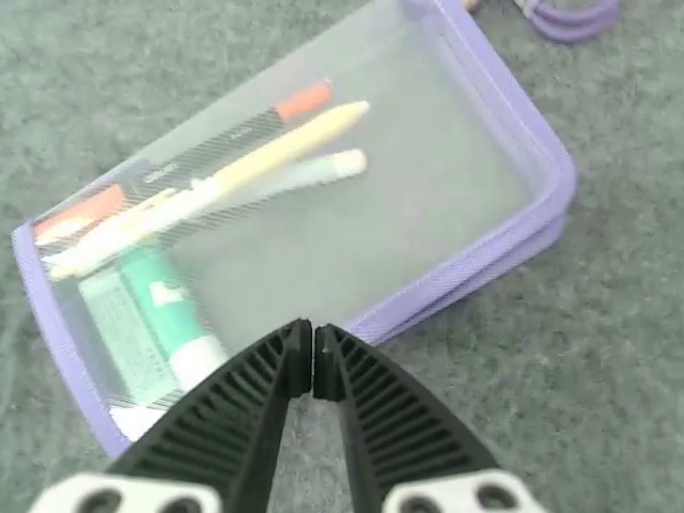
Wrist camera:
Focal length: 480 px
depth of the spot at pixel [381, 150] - 232mm
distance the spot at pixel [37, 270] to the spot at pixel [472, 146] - 194mm
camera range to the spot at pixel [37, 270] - 192mm
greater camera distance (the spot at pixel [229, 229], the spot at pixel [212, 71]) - The spot at pixel [212, 71]
